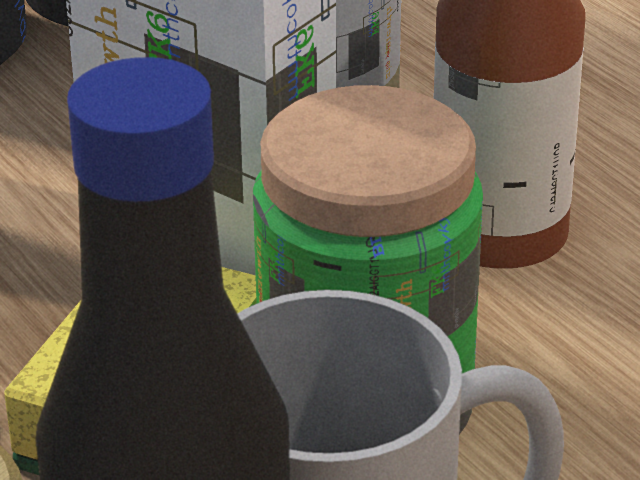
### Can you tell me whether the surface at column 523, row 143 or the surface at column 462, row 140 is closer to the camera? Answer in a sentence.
Of the surface at column 462, row 140 and the surface at column 523, row 143, the one nearer the lens is the surface at column 462, row 140.

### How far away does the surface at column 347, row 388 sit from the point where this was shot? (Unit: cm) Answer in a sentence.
The picture puts the surface at column 347, row 388 at a depth of 58.9 cm.

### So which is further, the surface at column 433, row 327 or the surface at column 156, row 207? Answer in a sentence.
When the surface at column 433, row 327 and the surface at column 156, row 207 are compared by camera distance, the farther is the surface at column 433, row 327.

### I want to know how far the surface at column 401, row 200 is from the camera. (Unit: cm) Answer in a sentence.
The surface at column 401, row 200 sits 60.8 cm from the camera.

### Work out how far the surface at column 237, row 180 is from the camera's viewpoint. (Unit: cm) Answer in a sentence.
The camera is separated from the surface at column 237, row 180 by 69.4 cm.

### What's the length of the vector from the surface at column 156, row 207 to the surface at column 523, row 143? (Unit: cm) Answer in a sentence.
The distance from the surface at column 156, row 207 to the surface at column 523, row 143 is 32.2 cm.

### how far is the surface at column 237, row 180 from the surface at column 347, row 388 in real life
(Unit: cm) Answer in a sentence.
A straight line from the surface at column 347, row 388 to the surface at column 237, row 180 would be 12.7 cm long.

